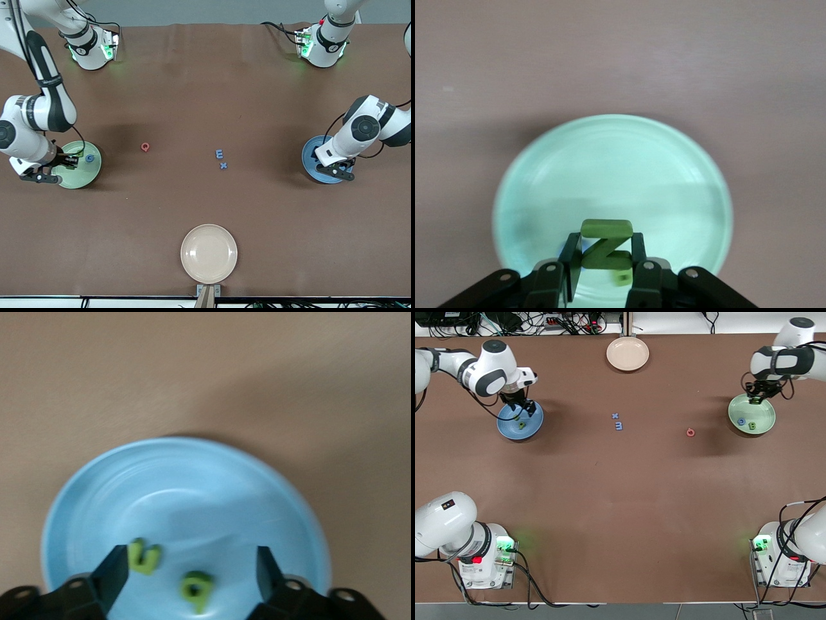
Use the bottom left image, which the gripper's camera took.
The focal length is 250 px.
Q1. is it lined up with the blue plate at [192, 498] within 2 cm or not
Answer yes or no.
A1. no

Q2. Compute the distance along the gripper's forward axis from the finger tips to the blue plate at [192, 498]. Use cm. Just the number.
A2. 2.1

